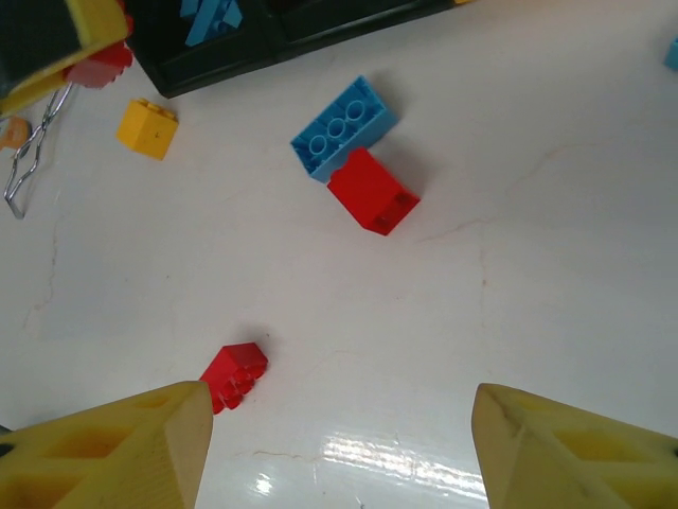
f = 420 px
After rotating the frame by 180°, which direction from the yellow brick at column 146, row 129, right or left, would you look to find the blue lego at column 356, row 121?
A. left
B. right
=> A. left
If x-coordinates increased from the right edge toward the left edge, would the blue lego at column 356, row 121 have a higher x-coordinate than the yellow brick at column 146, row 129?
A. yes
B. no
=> B. no
